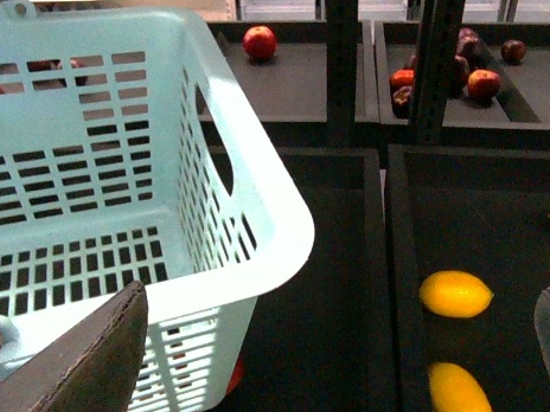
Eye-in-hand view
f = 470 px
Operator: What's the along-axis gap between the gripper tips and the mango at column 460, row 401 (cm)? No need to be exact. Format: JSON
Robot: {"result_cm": 22}
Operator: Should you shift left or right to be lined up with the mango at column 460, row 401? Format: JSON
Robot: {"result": "right"}
